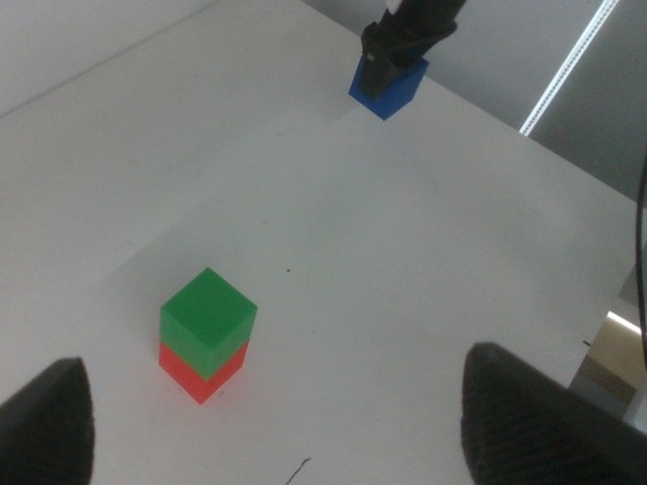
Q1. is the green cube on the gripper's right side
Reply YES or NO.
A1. NO

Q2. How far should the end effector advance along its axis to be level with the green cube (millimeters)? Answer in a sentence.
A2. Counting only the direction the gripper points, the green cube is ahead of the jaw tips by 274 mm.

